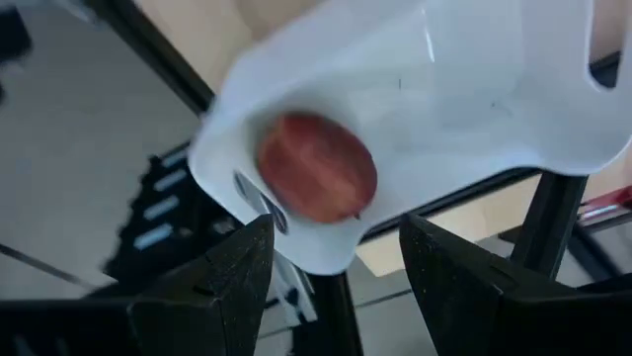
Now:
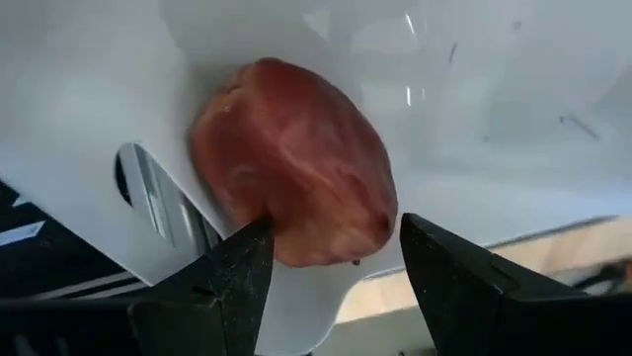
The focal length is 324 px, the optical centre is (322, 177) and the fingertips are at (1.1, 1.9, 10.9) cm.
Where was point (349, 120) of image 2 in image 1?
[337, 137]
